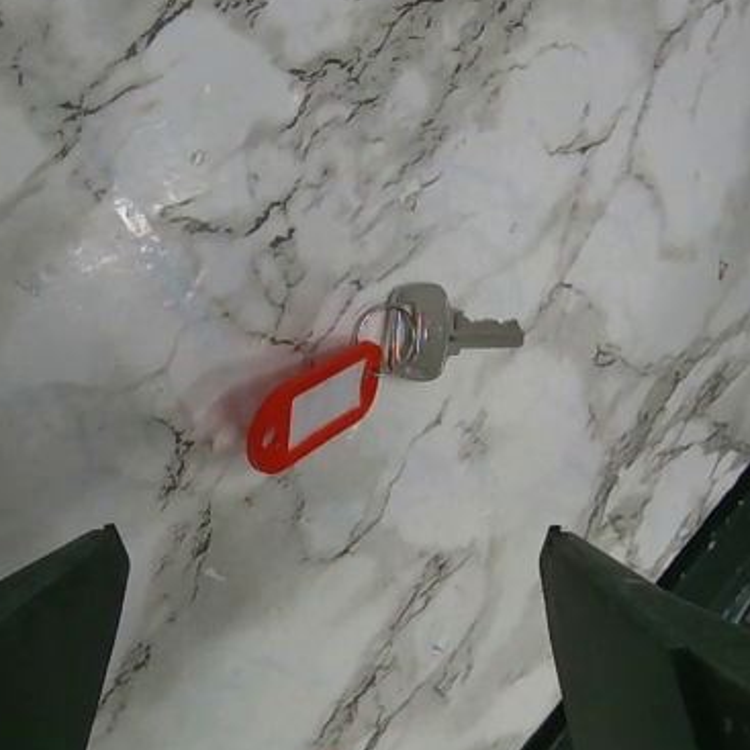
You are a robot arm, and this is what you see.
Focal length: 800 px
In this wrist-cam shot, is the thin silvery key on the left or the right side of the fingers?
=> right
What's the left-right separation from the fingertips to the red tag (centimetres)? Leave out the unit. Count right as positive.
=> -0.6
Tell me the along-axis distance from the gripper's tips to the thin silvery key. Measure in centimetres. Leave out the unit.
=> 7.8
